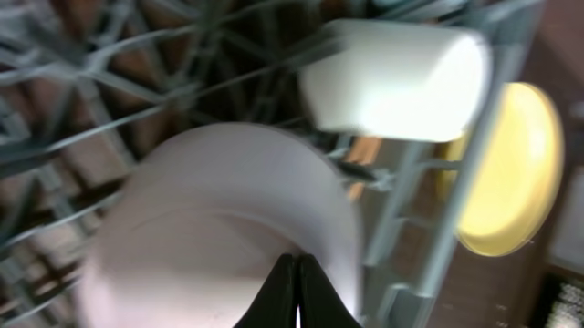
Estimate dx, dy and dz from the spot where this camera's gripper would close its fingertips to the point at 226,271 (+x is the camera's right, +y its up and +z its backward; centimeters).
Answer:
(-2.1, -0.1, 0.0)

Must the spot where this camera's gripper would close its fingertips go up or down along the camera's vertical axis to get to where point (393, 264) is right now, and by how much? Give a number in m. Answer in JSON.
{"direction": "down", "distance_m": 0.033}

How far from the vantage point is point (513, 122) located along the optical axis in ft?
1.097

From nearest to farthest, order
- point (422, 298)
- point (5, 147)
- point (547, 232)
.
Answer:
point (5, 147)
point (422, 298)
point (547, 232)

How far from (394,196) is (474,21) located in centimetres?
13.3

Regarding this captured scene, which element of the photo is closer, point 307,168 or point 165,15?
point 307,168

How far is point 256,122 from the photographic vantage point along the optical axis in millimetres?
202

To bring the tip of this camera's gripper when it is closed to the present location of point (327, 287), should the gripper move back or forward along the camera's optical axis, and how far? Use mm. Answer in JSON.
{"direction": "back", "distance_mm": 24}

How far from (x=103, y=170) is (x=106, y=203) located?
20 mm

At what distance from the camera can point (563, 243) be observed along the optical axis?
0.402 metres

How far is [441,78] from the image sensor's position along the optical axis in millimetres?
143

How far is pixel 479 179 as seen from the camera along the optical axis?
0.325 meters

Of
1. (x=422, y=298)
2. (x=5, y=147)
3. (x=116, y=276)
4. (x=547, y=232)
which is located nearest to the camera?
(x=116, y=276)

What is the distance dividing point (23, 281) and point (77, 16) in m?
0.148

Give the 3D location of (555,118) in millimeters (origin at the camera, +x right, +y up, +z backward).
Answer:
(334, 58, -374)

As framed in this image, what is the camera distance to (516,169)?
1.148 feet

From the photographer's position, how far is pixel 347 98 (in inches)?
6.72

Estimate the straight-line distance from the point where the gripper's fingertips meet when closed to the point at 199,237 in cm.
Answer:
3.1

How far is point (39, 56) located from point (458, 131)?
22.6 cm

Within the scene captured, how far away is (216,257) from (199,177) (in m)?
0.027

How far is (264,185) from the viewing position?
0.101 metres

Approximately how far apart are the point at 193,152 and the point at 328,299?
0.228 feet

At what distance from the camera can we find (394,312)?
18.8cm

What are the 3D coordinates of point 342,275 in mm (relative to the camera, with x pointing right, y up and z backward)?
(18, -40, -107)

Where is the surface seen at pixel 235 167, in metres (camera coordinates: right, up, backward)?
(-0.020, -0.001, -0.102)

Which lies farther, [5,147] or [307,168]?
[5,147]

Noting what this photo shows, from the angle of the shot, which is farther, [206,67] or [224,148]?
[206,67]
